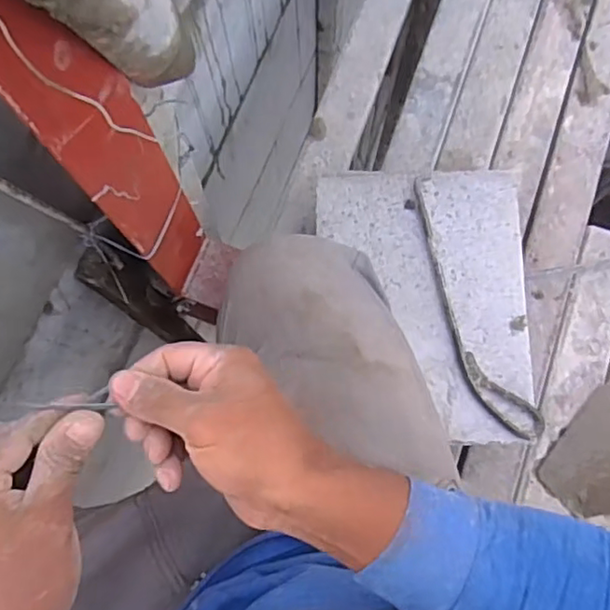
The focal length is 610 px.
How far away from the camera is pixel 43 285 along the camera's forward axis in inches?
28.26

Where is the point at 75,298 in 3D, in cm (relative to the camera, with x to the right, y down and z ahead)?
(-30.6, -0.9, 80.7)

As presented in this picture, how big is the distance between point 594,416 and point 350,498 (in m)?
0.64

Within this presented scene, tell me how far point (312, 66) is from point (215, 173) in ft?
1.96

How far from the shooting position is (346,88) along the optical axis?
958mm

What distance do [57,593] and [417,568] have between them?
0.19 m

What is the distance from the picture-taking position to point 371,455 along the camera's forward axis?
1.681 ft

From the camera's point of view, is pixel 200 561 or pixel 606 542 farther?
pixel 200 561

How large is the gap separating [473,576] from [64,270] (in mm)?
609

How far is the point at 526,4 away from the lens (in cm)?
100.1

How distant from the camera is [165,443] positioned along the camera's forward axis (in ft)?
1.17

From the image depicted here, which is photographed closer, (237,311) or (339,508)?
(339,508)

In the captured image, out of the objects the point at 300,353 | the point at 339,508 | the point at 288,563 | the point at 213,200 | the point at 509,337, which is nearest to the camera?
the point at 339,508

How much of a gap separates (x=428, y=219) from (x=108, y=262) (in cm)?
41.5

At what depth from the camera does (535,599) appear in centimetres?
33.2

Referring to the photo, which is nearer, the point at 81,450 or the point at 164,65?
the point at 81,450

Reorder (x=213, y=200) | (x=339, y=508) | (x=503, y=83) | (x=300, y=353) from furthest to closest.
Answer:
(x=213, y=200) > (x=503, y=83) > (x=300, y=353) > (x=339, y=508)

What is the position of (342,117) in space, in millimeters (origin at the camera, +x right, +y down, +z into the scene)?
(59, -294, 954)

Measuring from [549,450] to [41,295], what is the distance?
0.69 m

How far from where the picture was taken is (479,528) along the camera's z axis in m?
0.34

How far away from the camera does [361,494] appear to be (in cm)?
32.9

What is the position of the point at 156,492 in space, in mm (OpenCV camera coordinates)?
(-134, 169, 545)

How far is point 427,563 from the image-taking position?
0.33 m
